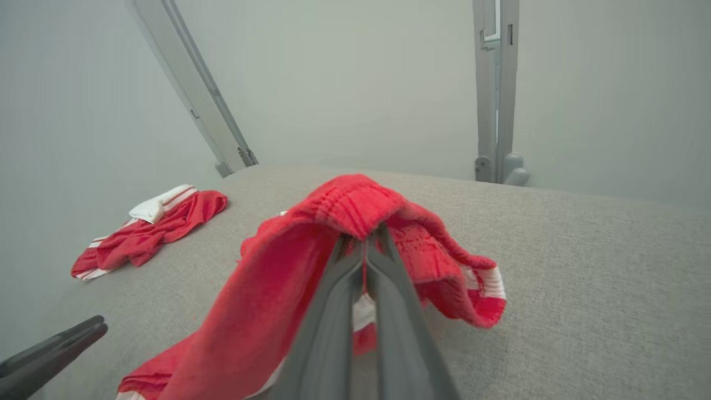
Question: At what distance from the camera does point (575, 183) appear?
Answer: around 57.2 cm

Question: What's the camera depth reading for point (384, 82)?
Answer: around 67.4 cm

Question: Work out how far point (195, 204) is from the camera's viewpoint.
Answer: around 47.9 cm

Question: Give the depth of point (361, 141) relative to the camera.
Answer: around 83.0 cm

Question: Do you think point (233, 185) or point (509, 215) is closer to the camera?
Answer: point (509, 215)

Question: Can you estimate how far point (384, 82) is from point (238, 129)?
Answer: around 76.9 cm

